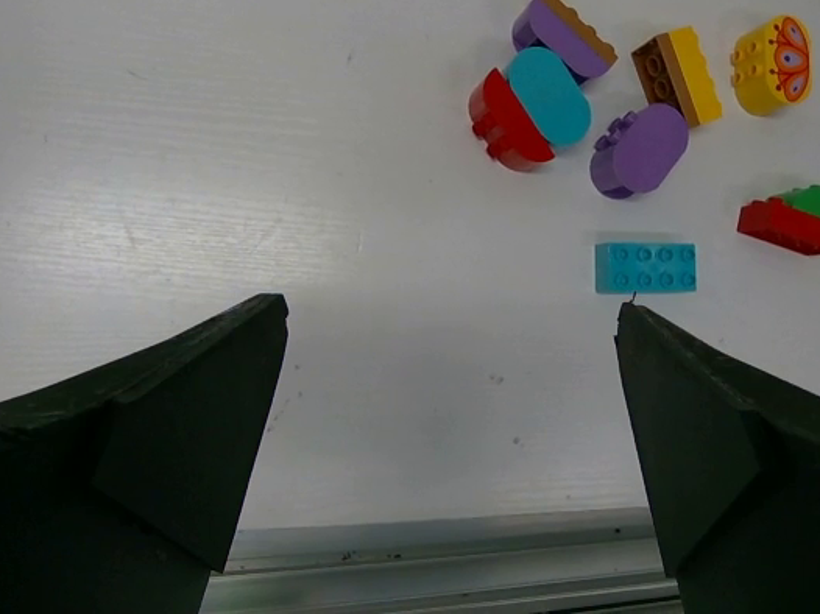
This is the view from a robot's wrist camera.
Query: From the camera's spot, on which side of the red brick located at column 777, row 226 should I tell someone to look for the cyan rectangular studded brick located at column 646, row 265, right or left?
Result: left
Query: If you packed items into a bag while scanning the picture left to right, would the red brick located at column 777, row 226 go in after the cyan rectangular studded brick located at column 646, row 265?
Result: yes
